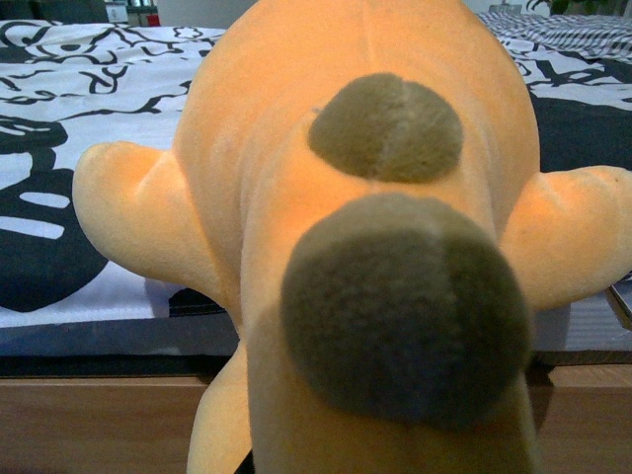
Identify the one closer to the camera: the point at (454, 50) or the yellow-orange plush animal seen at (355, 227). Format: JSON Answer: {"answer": "yellow-orange plush animal seen at (355, 227)"}
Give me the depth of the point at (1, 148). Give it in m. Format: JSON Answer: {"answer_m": 0.272}
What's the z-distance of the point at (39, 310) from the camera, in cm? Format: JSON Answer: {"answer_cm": 19.6}
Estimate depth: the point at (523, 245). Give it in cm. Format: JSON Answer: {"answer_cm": 11.2}
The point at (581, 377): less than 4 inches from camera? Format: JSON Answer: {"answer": false}
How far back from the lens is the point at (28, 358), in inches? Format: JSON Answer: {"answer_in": 9.5}
